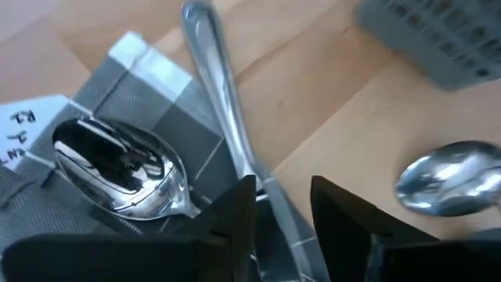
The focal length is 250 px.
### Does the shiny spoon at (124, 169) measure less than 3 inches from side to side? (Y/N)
Y

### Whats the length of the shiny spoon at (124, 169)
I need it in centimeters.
6.3 centimeters

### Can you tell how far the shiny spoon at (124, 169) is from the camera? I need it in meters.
0.111 meters

